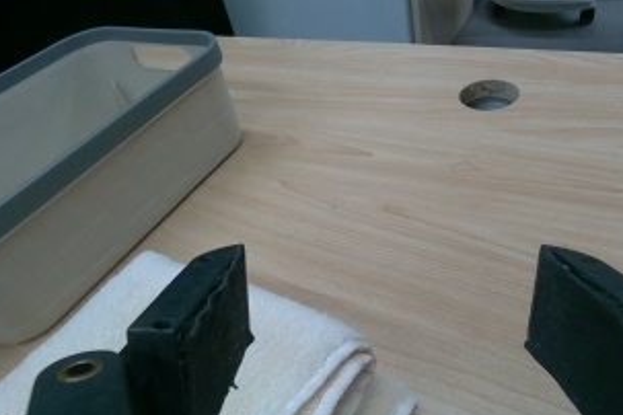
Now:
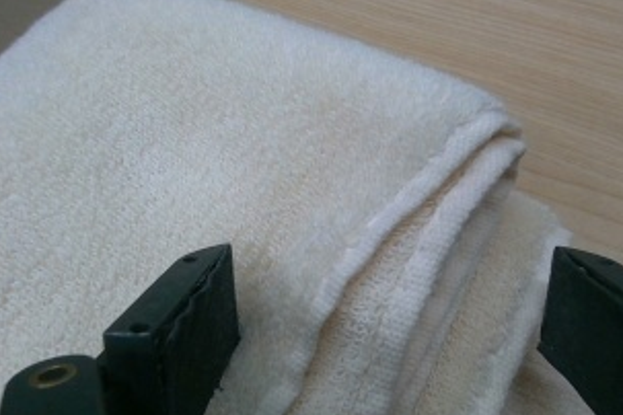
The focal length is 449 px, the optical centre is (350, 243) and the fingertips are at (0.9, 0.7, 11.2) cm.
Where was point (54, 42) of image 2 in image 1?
[107, 298]
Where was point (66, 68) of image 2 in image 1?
[108, 311]
